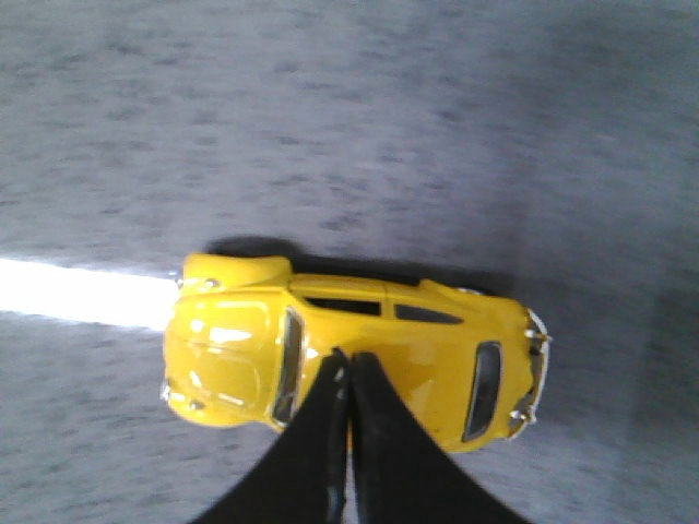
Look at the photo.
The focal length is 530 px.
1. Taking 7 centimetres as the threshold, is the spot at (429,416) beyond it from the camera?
yep
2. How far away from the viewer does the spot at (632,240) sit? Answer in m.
0.168 metres
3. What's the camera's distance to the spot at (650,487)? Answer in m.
0.177 metres
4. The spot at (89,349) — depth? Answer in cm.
16.3 centimetres
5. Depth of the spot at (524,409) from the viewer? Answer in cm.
14.1 centimetres
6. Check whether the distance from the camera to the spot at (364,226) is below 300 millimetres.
yep
